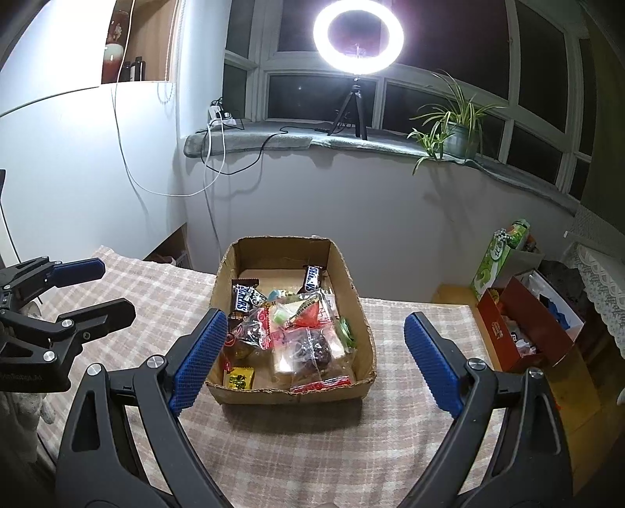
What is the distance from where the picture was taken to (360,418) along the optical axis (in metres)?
0.201

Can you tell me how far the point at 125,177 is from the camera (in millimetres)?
462

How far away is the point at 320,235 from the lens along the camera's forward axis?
740 mm

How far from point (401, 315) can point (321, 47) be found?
2.290 feet

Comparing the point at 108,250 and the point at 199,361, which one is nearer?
the point at 199,361

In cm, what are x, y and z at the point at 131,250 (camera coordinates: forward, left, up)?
(52.9, 50.7, -1.1)

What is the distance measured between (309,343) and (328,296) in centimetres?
14.1

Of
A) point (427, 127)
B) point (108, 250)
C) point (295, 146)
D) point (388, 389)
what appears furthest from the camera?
point (427, 127)

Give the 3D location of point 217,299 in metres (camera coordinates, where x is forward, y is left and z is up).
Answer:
(0.269, 0.116, -0.063)

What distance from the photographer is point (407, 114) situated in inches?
44.36

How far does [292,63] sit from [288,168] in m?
0.883

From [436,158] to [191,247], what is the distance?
887 millimetres

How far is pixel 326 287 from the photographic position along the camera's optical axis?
37.0 centimetres

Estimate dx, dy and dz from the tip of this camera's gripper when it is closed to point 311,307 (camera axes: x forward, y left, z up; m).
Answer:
(0.118, 0.004, -0.027)

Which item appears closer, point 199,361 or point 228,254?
point 199,361

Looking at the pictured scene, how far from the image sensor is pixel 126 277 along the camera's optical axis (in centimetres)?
34.1

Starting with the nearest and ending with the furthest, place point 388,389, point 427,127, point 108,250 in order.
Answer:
1. point 388,389
2. point 108,250
3. point 427,127

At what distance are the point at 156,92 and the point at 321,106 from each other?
0.948 m

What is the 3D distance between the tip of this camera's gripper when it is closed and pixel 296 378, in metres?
0.104

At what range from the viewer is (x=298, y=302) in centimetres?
28.4

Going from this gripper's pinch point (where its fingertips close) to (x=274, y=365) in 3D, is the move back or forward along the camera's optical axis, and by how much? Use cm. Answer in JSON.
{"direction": "forward", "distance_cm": 8.8}

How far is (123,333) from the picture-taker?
0.806 ft

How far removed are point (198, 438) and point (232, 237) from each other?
0.693 meters

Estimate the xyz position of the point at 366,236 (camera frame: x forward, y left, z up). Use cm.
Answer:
(72.1, -16.0, 3.1)

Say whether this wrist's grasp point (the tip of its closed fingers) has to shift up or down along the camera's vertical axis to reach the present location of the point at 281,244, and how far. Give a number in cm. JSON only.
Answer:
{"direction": "up", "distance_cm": 4.1}

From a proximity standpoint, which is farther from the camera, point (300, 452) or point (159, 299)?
point (159, 299)

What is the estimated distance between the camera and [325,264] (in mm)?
407
